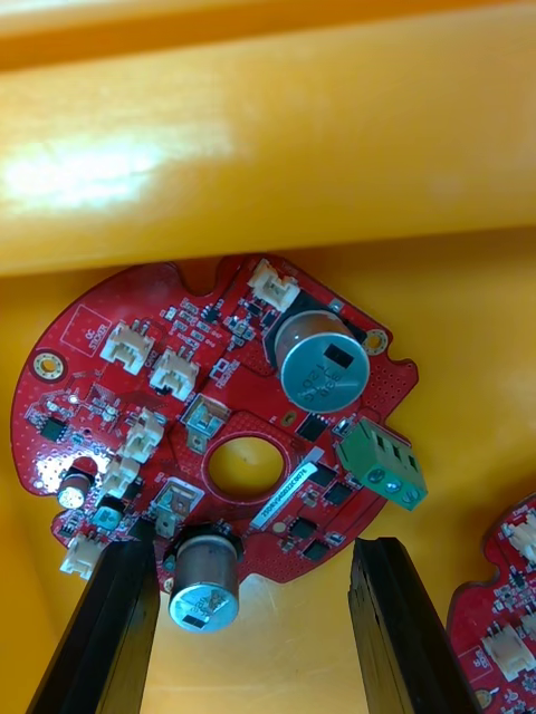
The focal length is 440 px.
[request] In terms of distance to the camera, which is greater: point [326, 514] or point [292, 286]?
[reply] It's point [326, 514].
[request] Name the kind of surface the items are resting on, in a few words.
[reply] A smooth, shiny yellow surface
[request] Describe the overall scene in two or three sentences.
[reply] A red circuit board with a round hole in its middle, two large silver capacitors, white connectors and a green terminal block lies in a yellow container. Part of another red board shows at the lower right. Two dark gripper fingers reach in from the bottom of the view.
[request] Which object, the round red circuit board seen at [166, 368] or point [323, 489], has more distance to the camera?
[reply] Probably point [323, 489].
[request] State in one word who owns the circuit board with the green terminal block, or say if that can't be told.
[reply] Unknown
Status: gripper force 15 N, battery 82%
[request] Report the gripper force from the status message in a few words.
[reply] 15 N
